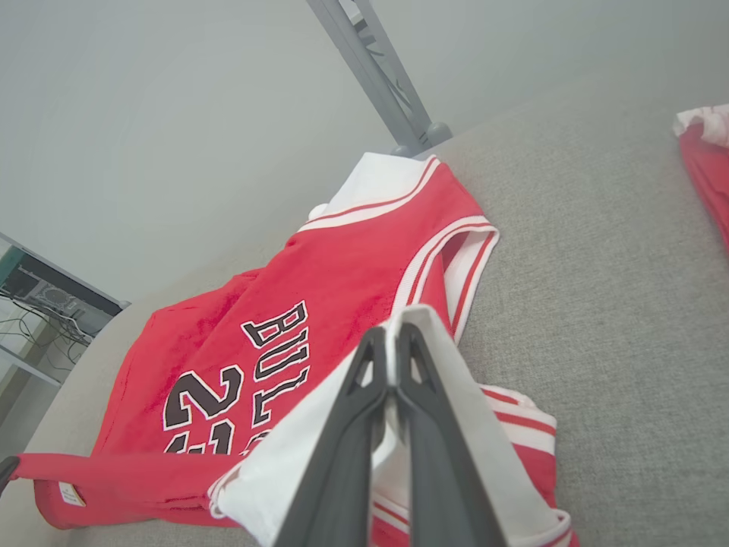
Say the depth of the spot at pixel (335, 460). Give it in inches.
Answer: 2.4 inches
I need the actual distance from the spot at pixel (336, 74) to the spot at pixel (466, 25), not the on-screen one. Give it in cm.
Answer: 20.3 centimetres
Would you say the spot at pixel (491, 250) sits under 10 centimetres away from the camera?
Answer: no
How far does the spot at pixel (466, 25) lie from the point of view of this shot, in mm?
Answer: 513 millimetres
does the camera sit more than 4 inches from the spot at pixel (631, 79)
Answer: yes
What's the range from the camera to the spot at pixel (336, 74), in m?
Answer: 0.578 metres
